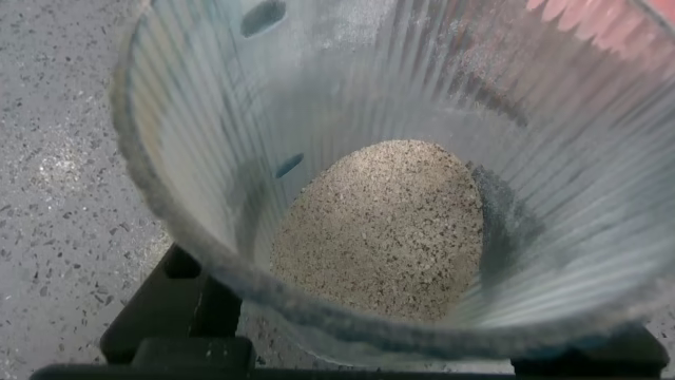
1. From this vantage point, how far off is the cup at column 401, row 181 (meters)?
0.157 meters
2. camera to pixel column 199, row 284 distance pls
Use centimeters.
7.9 centimeters
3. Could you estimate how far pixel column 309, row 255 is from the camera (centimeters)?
14.5 centimeters
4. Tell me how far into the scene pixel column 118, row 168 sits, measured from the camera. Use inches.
6.7 inches
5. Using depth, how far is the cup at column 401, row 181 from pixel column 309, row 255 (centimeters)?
5.4 centimeters
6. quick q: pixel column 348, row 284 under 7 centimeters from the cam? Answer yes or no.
no
